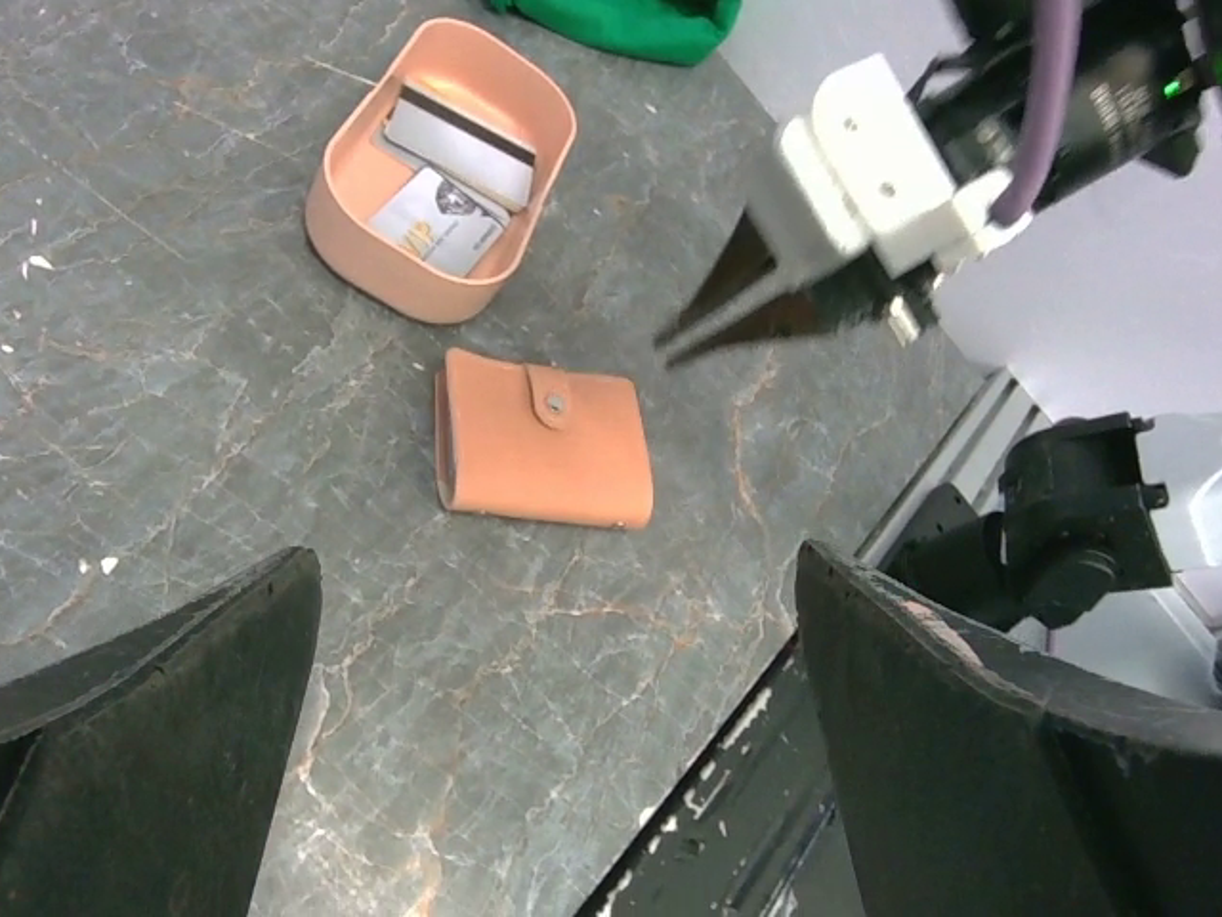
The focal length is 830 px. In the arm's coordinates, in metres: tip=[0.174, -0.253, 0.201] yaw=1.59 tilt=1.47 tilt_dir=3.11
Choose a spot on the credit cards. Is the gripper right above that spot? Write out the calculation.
Credit cards: at (457, 165)
Where the gripper would land: (295, 771)
Offset right in the picture: about 0.028 m
Offset up in the picture: about 0.321 m
Picture right, in the arm's axes = (cos(yaw), sin(yaw)) = (cos(1.59), sin(1.59)) = (-0.019, 1.000)
Picture up, in the arm's axes = (-sin(yaw), cos(yaw)) = (-1.000, -0.019)
Move = offset right * picture right + offset up * picture up = 0.028 * (-0.019, 1.000) + 0.321 * (-1.000, -0.019) = (-0.322, 0.022) m
Goal = tip + move = (0.174, -0.253) + (-0.322, 0.022) = (-0.148, -0.231) m
Length of the move = sqrt((-0.322)^2 + 0.022^2) = 0.323 m
Lined up (within 0.02 m)? 0.323 >= 0.02, so no
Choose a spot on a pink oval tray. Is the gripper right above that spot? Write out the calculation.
Pink oval tray: at (373, 268)
Where the gripper would land: (295, 771)
Offset right in the picture: about -0.010 m, ignoring height (the point only appears right of the landing spot because of the viewpoint)
Offset up in the picture: about 0.210 m
Picture right, in the arm's axes = (cos(yaw), sin(yaw)) = (cos(1.59), sin(1.59)) = (-0.019, 1.000)
Picture up, in the arm's axes = (-sin(yaw), cos(yaw)) = (-1.000, -0.019)
Move = offset right * picture right + offset up * picture up = -0.010 * (-0.019, 1.000) + 0.210 * (-1.000, -0.019) = (-0.210, -0.014) m
Goal = tip + move = (0.174, -0.253) + (-0.210, -0.014) = (-0.036, -0.267) m
Length of the move = sqrt((-0.210)^2 + (-0.014)^2) = 0.210 m
Lined up (within 0.02 m)? 0.210 >= 0.02, so no
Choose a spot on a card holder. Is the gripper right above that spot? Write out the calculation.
Card holder: at (545, 440)
Where the gripper would land: (295, 771)
Offset right in the picture: about 0.082 m
Offset up in the picture: about 0.149 m
Picture right, in the arm's axes = (cos(yaw), sin(yaw)) = (cos(1.59), sin(1.59)) = (-0.019, 1.000)
Picture up, in the arm's axes = (-sin(yaw), cos(yaw)) = (-1.000, -0.019)
Move = offset right * picture right + offset up * picture up = 0.082 * (-0.019, 1.000) + 0.149 * (-1.000, -0.019) = (-0.151, 0.079) m
Goal = tip + move = (0.174, -0.253) + (-0.151, 0.079) = (0.023, -0.174) m
Length of the move = sqrt((-0.151)^2 + 0.079^2) = 0.170 m
Lined up (within 0.02 m)? 0.170 >= 0.02, so no
